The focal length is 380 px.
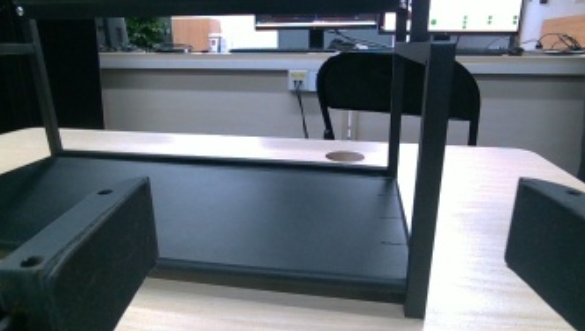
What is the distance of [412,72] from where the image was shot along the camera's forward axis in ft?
3.38

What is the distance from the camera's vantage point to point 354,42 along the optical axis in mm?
1977

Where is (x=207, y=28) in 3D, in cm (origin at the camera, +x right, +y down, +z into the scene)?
(-82.3, -132.9, 370.7)

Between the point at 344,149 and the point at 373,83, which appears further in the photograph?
the point at 373,83

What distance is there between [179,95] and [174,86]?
1.76 inches

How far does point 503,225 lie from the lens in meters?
0.36

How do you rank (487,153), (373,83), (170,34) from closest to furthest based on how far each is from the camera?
(487,153), (373,83), (170,34)

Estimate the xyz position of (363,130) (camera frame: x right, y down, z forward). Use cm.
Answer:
(29.0, -14.2, 155.1)

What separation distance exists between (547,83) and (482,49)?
0.998 feet

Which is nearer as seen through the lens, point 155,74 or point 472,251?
point 472,251

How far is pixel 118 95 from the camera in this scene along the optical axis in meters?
1.79

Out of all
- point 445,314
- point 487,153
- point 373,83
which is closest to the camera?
point 445,314

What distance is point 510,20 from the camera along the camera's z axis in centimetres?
161.1

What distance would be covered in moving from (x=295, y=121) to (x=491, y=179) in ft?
3.98

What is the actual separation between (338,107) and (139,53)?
3.345 ft

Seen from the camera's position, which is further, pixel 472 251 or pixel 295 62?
pixel 295 62

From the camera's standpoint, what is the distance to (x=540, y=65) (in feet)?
4.48

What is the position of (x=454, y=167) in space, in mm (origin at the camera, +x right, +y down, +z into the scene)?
(239, 3, 559)

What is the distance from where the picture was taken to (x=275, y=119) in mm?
1679

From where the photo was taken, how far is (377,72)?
104.4cm

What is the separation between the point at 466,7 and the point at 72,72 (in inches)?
64.22

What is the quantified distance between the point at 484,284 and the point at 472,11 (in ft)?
5.60

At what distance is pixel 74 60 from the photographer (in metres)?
1.41
